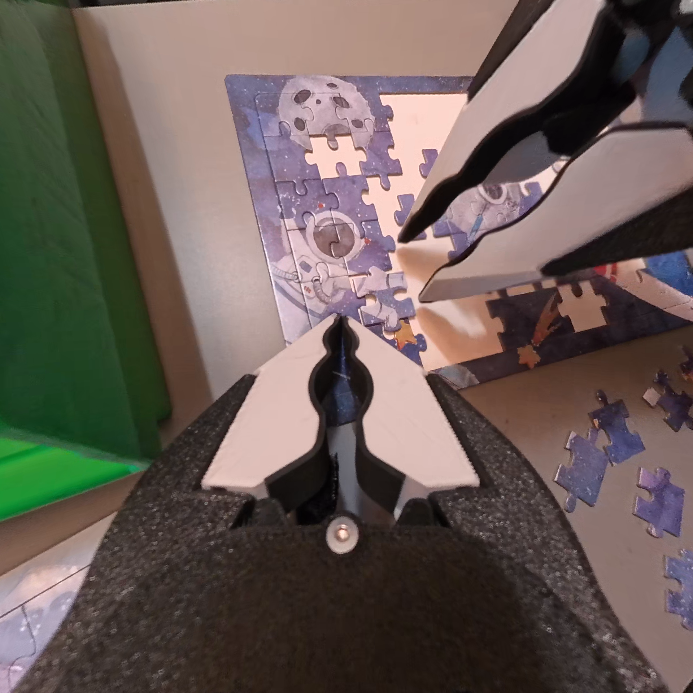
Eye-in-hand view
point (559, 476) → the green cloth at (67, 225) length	23.4 centimeters
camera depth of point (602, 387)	17.9 centimeters
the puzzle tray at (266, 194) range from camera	16.5 centimeters
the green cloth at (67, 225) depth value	7.9 centimeters
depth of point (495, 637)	4.1 centimeters
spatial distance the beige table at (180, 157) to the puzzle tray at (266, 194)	4.9 centimeters
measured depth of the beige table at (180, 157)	16.0 centimeters
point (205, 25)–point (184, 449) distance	25.6 centimeters
